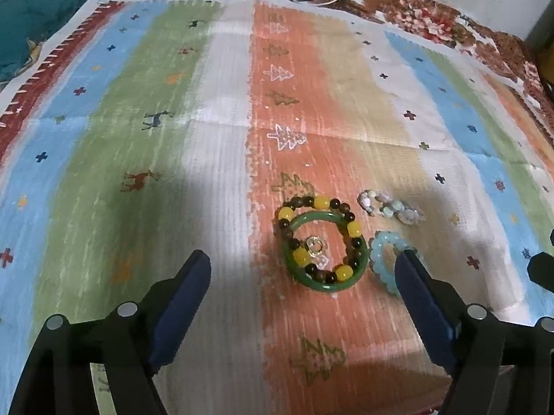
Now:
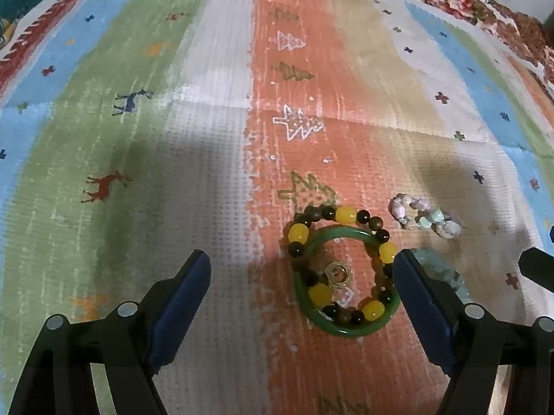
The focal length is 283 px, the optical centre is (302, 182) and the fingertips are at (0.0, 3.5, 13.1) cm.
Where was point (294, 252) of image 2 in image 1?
[283, 226]
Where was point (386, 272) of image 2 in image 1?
[353, 245]
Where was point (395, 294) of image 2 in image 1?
[361, 262]
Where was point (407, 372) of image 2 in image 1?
[376, 326]
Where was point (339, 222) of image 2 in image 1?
[317, 208]
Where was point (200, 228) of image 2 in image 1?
[213, 211]
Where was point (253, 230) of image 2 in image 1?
[252, 212]
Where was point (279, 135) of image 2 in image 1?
[272, 146]
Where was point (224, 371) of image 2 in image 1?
[229, 312]
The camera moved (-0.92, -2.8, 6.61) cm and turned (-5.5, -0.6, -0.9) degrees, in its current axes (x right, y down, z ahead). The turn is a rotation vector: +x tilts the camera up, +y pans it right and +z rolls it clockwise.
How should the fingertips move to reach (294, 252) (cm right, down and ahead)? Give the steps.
Same point in image 1: (283, 226)
Lens distortion: small
Corrected for the turn = (283, 226) rotated by (5.5, 0.6, 0.9) degrees = (286, 198)
Shift in y = 198 - 252 = -54 px
Pixels from centre = 198 - 182 = 16 px
Depth = (focal length * move down - pixels from centre * move ahead) / shift = (283 * (-2.8) - 16 * 6.61) / (-54) = (-792.4 - 105.76) / (-54) = -898.16 / (-54) = 16.6 cm
Right of the camera = (x - centre x) * depth / focal length = (294 - 302) * 16.6 / 283 = -0.5 cm
Down from the camera = (y - centre y) * depth / focal length = (252 - 182) * 16.6 / 283 = 4.1 cm
From the fingertips = (right, down, depth) - fingertips = (-0.5, 4.1, 16.6) - (0.0, 3.5, 13.1) = (-0.5, 0.6, 3.5) cm
Between the fingers? no
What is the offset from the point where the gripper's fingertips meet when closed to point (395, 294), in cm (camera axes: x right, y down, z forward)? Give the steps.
Same point in image 1: (361, 262)
Lens distortion: too large to triangulate
Depth by eye: about 16.9 cm
Right of the camera: about 6.1 cm
Down from the camera: about 7.4 cm
From the fingertips = (right, down, depth) - fingertips = (6.1, 7.4, 16.9) - (0.0, 3.5, 13.1) = (6.1, 3.9, 3.8) cm
Between the fingers? no
